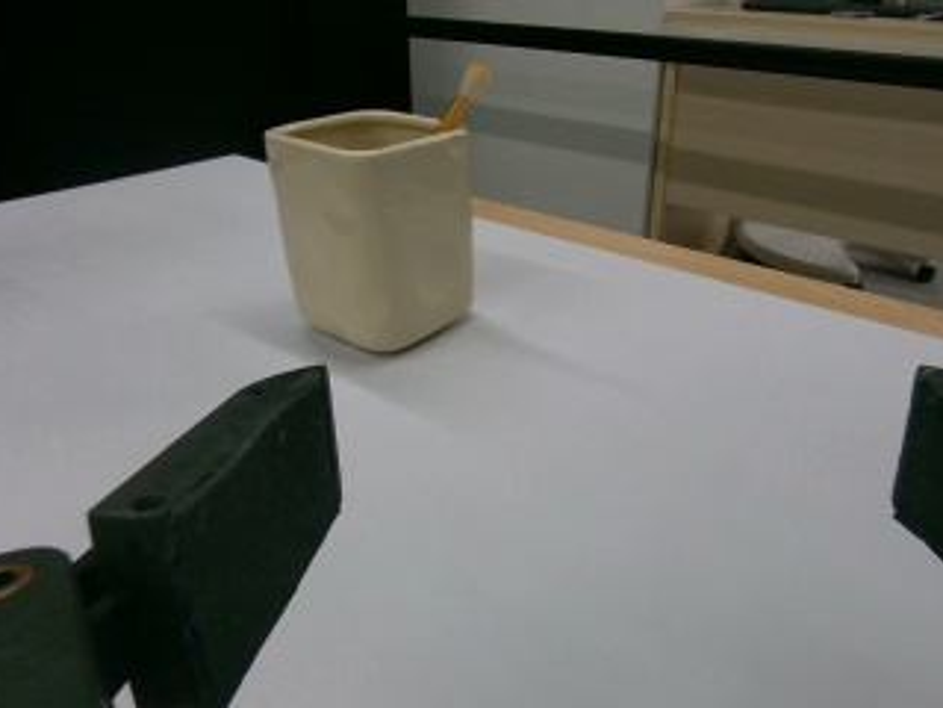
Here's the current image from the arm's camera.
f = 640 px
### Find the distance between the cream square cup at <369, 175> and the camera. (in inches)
11.1

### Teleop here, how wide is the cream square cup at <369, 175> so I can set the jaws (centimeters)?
9.4

